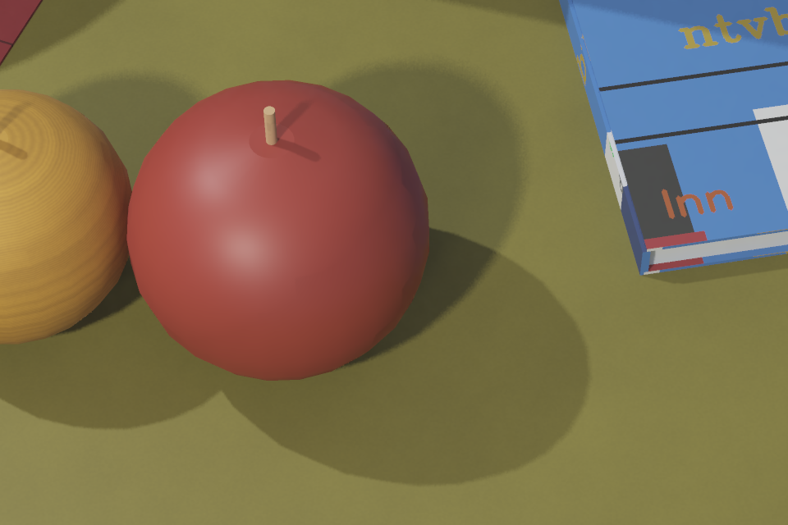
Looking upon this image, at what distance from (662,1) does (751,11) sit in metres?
0.023

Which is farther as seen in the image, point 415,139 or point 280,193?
point 415,139

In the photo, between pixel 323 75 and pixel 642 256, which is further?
pixel 323 75

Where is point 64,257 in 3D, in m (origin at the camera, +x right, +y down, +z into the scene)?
(-0.074, -0.001, 0.543)

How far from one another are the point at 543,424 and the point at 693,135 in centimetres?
8.9

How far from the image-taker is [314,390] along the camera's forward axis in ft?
1.866

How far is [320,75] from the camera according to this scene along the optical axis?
628 mm

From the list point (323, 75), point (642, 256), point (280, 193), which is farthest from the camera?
point (323, 75)

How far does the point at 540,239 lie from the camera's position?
0.595 m

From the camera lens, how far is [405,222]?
538 mm

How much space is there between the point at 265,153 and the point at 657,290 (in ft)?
0.368

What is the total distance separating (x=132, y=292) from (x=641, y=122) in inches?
5.27

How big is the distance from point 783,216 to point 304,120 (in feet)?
0.415

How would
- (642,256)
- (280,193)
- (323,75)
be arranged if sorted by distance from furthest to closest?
(323,75) > (642,256) > (280,193)

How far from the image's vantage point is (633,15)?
626mm

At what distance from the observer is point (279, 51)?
2.079 feet

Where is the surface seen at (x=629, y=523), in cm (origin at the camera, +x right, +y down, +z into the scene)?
(5.3, 5.9, 54.6)

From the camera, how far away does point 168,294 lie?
0.536 metres

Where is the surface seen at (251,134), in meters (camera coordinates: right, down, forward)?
(-0.031, -0.028, 0.532)

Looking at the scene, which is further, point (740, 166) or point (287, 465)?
point (740, 166)

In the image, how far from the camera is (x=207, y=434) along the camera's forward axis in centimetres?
56.2

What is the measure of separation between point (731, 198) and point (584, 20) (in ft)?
0.224

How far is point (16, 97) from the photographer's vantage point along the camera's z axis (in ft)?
1.827
